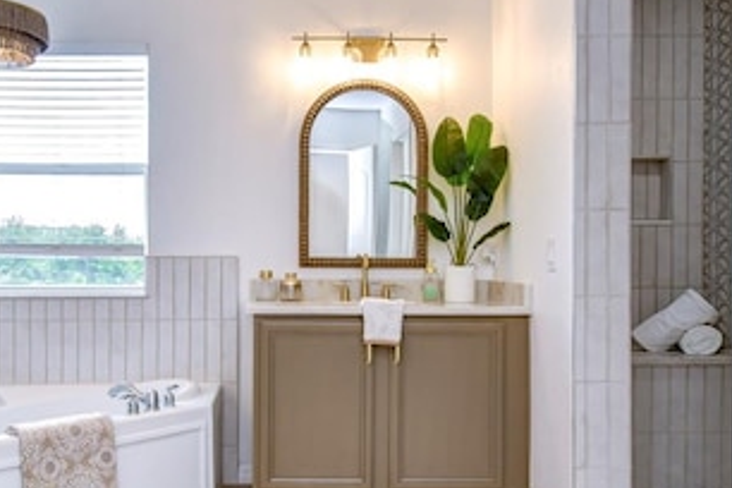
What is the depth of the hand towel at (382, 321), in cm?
273.8
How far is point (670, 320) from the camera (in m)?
3.042
